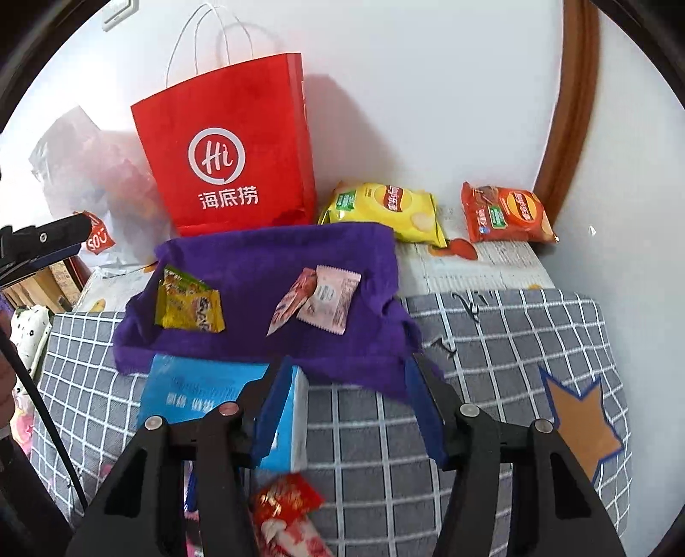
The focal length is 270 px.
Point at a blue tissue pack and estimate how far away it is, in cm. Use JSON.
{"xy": [214, 394], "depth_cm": 18.3}
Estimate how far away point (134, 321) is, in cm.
25.5
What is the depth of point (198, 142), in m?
0.259
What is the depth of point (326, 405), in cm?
23.7
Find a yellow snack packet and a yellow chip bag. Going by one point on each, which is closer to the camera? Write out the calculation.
Yellow snack packet: pixel (189, 304), depth ≈ 26.2 cm
Yellow chip bag: pixel (385, 206), depth ≈ 38.3 cm
Comparison: 26.2 < 38.3
Closer to the camera: yellow snack packet
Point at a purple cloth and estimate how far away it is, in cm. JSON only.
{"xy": [266, 266], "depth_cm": 35.2}
